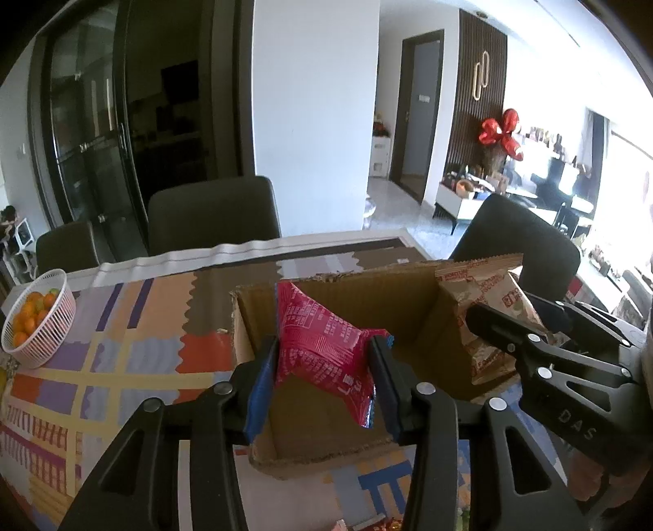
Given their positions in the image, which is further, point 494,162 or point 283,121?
point 494,162

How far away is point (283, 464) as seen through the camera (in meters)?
0.106

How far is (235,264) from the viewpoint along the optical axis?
48.5cm

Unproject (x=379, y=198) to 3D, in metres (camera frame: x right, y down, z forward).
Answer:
(0.639, -0.901, 2.713)

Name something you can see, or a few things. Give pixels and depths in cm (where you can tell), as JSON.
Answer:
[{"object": "tan biscuit bag", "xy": [494, 294]}, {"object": "open cardboard box", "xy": [326, 457]}, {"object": "pink snack packet", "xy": [322, 339], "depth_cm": 10.2}, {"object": "patterned tablecloth", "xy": [122, 367], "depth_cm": 27.7}]

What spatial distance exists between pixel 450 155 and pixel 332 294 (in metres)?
2.451

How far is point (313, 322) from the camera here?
10.8 centimetres

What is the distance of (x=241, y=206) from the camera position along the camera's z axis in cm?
61.0

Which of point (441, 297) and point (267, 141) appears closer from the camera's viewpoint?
point (441, 297)

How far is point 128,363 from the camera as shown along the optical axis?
0.285 metres

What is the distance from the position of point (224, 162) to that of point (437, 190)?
195.1 centimetres

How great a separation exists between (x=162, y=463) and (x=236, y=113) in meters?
1.308

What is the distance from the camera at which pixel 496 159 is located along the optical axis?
187.8cm

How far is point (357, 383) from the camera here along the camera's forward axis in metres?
0.101

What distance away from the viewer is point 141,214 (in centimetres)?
118.6

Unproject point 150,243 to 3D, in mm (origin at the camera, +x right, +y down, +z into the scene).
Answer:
(-479, -95, 571)

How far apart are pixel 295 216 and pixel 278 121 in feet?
1.737

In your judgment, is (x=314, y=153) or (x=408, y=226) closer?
(x=314, y=153)
